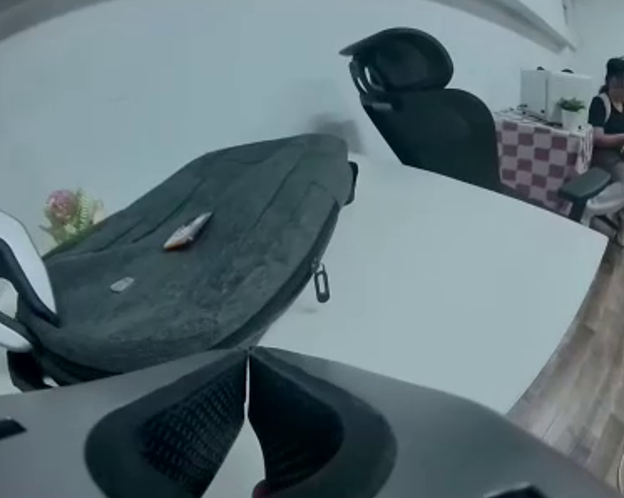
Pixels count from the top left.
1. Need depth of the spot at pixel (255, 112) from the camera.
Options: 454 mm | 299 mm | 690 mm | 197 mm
690 mm
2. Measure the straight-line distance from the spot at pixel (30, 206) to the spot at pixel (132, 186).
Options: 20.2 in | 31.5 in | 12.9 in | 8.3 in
12.9 in
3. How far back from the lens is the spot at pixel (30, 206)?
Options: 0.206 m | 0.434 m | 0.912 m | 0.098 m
0.434 m
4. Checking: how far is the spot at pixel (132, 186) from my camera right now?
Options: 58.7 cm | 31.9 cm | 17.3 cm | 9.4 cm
58.7 cm
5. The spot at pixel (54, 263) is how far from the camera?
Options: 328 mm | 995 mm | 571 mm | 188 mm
188 mm
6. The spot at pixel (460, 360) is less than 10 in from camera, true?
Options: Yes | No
Yes
